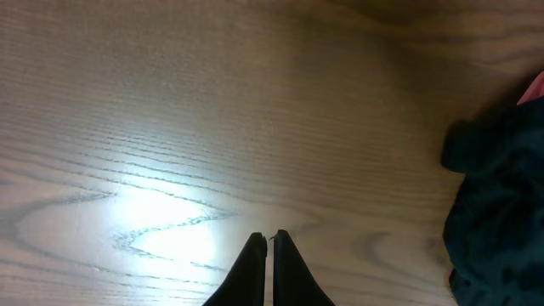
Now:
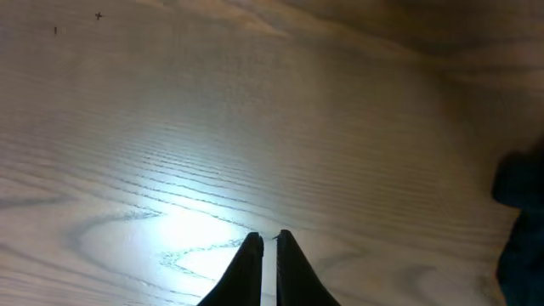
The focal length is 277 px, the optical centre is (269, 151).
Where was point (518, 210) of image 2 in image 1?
[463, 175]
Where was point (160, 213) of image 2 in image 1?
[109, 194]
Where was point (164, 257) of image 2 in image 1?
[117, 239]
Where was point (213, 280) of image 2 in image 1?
[173, 261]
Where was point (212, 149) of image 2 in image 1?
[163, 122]
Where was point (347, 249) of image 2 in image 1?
[307, 220]
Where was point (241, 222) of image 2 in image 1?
[199, 199]
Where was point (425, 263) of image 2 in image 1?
[381, 230]
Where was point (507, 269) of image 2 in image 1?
[452, 230]
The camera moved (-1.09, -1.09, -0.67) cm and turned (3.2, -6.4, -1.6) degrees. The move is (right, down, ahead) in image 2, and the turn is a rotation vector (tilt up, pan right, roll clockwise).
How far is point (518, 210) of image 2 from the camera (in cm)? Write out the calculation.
In image 1: (463, 175)
Lens distortion: small
Without the rotation = (463, 175) rotated by (-3.2, 6.4, 1.6) degrees = (514, 200)
Disparity in y = 200 - 210 = -10 px
Pixels from centre = 200 - 151 = 49 px
Depth = (focal length * move down - pixels from centre * move ahead) / disparity = (277 * (-1.09) - 49 * (-0.67)) / (-10) = (-301.93 - (-32.83)) / (-10) = -269.1 / (-10) = 26.9 cm
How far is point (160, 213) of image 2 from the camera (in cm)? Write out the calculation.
In image 1: (109, 194)
Lens distortion: small
Without the rotation = (109, 194) rotated by (-3.2, 6.4, 1.6) degrees = (145, 203)
Disparity in x = 145 - 160 = -15 px
Pixels from centre = 145 - 269 = -124 px
Depth = (focal length * move right - pixels from centre * move ahead) / disparity = (277 * (-1.09) - (-124) * (-0.67)) / (-15) = (-301.93 - 83.08) / (-15) = -385.01 / (-15) = 25.7 cm
